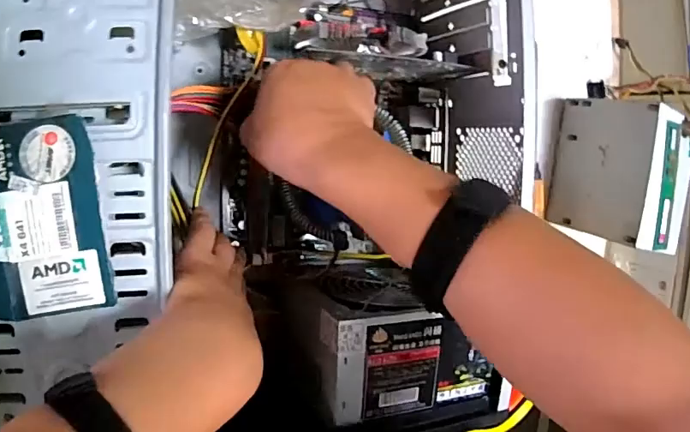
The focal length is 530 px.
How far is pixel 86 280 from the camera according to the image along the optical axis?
0.841 feet

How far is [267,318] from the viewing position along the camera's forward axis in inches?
15.02

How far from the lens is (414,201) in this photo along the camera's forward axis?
0.787 feet

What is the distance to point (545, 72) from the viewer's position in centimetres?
57.3

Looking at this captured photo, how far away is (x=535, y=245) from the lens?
229 millimetres

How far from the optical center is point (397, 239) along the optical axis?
246 mm

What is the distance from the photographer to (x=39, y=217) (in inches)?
9.59

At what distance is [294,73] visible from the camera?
309 mm
